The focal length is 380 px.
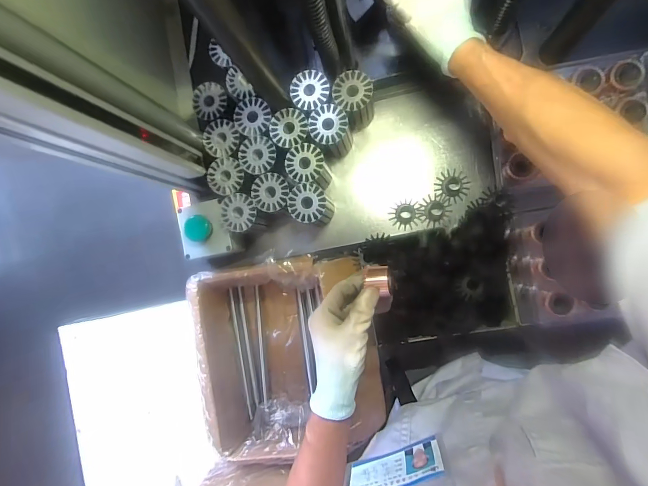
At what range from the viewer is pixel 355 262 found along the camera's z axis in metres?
0.596

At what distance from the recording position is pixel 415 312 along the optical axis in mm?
569

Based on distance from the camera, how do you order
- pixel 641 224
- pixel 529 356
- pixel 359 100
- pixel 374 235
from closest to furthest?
pixel 641 224 < pixel 359 100 < pixel 374 235 < pixel 529 356

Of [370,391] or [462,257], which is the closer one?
[462,257]

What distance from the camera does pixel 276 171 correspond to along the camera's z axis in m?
0.506

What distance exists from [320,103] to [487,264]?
0.319 meters

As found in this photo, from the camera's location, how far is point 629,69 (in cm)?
46.1

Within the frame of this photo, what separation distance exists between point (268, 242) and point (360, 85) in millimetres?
266

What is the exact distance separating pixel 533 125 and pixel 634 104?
22.1cm

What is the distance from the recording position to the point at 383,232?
0.558m

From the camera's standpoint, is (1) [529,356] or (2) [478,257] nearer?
(2) [478,257]

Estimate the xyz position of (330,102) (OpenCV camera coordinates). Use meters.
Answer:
(0.009, -0.185, 0.494)

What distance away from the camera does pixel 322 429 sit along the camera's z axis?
41.7 cm

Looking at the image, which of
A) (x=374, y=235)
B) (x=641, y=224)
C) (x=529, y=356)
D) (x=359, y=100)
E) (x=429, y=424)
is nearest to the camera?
(x=641, y=224)

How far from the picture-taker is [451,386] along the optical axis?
524 mm

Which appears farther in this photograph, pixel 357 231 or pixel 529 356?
pixel 529 356

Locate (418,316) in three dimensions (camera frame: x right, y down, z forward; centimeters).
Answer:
(14.4, 11.2, 57.1)

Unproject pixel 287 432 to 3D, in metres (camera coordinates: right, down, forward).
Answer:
(-0.056, 0.291, 0.579)

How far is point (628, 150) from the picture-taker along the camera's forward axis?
294 mm

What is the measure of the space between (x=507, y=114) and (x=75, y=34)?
47.1 centimetres

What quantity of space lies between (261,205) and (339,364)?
232 mm

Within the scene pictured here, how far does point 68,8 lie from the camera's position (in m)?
0.410

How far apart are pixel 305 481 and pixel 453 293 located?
0.313 m
